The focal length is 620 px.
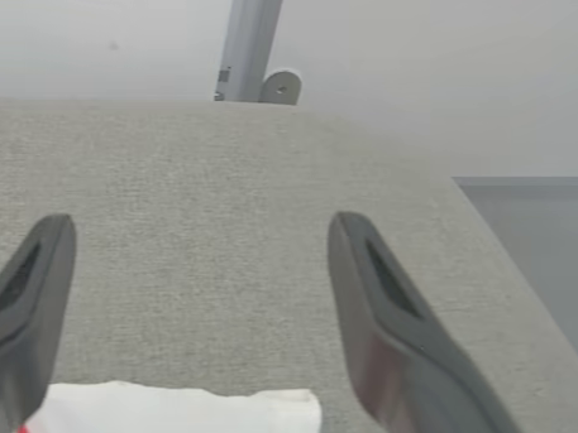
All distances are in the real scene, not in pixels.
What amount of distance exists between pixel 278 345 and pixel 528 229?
0.73 m

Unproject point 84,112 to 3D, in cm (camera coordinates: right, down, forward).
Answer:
(-12.6, -6.3, 37.0)

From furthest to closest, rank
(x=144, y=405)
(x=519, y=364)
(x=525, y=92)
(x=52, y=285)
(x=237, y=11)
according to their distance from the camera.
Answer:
(x=525, y=92)
(x=237, y=11)
(x=519, y=364)
(x=144, y=405)
(x=52, y=285)

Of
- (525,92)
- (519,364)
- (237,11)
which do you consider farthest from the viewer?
(525,92)

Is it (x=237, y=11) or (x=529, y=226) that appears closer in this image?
(x=237, y=11)

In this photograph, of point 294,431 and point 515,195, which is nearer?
point 294,431

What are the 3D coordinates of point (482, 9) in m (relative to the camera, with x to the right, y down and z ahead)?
(0.198, -0.215, 0.662)

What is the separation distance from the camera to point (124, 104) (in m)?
0.39

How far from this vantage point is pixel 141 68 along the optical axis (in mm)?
543

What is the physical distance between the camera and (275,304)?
0.31 meters

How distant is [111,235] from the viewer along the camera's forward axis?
0.30 meters

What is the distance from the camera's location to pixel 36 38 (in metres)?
0.49

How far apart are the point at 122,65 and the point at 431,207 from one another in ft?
0.97

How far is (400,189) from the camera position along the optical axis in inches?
15.77

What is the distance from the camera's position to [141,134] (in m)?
0.37

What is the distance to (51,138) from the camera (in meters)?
0.34

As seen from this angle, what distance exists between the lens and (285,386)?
278 mm

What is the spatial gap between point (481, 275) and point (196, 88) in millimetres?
320

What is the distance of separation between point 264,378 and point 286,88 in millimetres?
434

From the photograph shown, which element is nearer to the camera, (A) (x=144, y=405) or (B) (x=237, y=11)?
(A) (x=144, y=405)

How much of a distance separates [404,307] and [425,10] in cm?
60.9

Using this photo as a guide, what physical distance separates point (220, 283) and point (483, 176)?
2.050 feet

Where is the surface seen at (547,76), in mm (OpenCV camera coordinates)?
(292, -163, 756)
